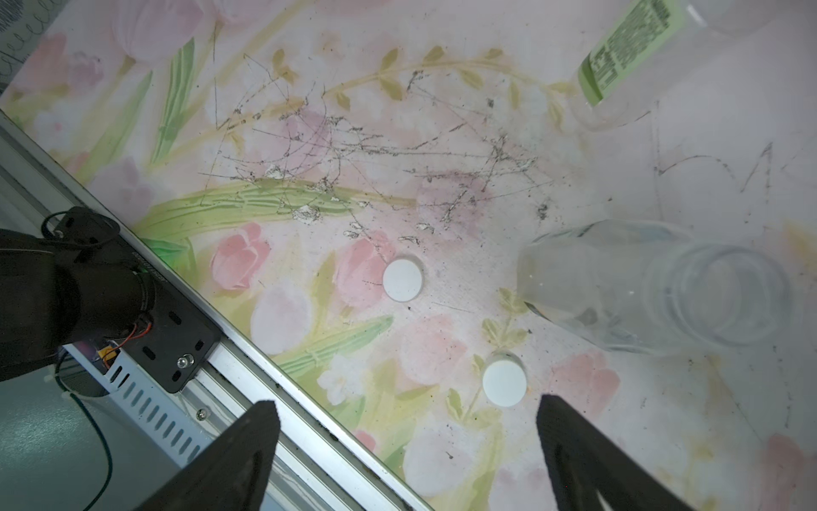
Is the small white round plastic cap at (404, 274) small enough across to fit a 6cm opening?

Yes

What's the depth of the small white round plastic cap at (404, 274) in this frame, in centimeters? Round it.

Looks like 27cm.

